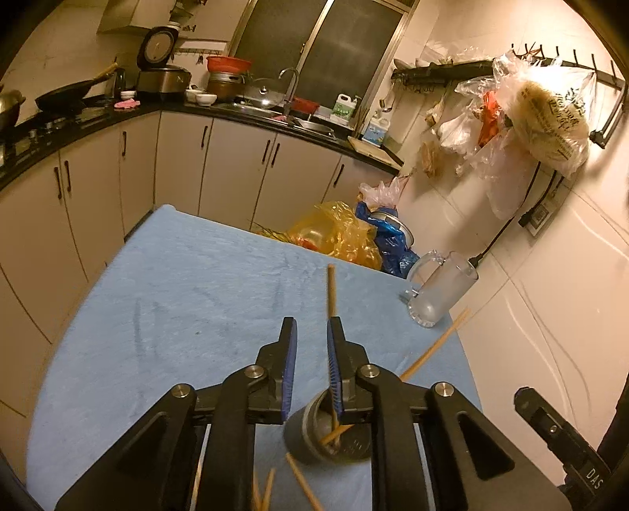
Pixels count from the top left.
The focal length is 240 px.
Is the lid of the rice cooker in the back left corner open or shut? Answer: Open
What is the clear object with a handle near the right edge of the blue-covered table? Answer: A glass mug
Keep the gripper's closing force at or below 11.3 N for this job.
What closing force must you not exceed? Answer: 11.3 N
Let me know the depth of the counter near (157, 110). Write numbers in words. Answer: Thirty-seven inches.
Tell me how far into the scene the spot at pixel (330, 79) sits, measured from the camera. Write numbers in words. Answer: Fifty-six inches.
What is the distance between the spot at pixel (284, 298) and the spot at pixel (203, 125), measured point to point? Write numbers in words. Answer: Forty-seven inches.
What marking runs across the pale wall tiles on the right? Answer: Thin grey veining
